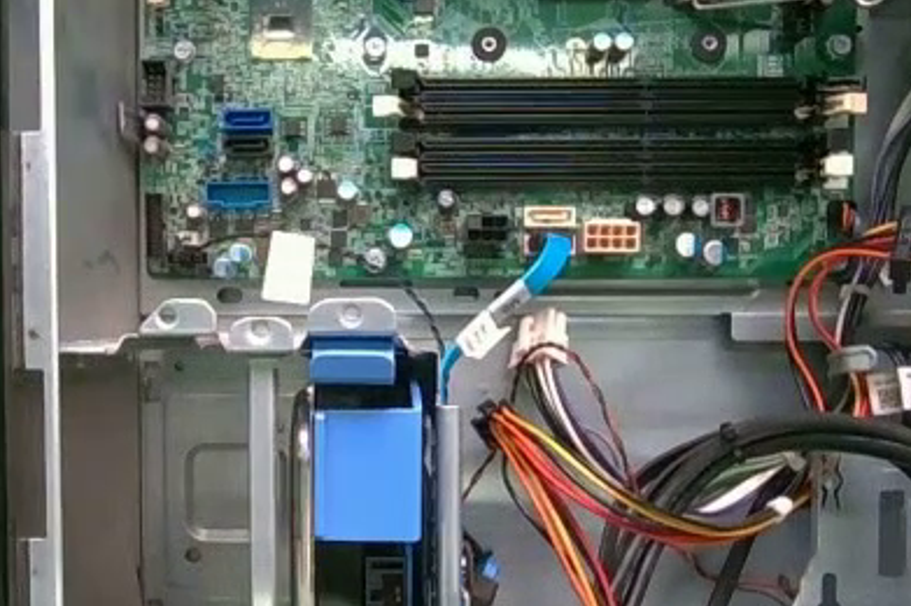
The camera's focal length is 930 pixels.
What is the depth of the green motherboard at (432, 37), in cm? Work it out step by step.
Physical size ≈ 24.5 cm
Edges: (143, 37), (853, 37)
Size in pixels = 853 - 143 = 710 px
Depth = focal length × physical size / size in pixels = 930 × 24.5 / 710 = 32.1 cm
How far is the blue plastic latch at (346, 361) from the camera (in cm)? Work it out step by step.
Physical size ≈ 1.6 cm
Edges: (311, 361), (394, 361)
Size in pixels = 394 - 311 = 83 px
Depth = focal length × physical size / size in pixels = 930 × 1.6 / 83 = 17.9 cm
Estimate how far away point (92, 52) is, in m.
0.277
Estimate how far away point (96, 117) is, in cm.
28.1
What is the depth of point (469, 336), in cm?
27.4
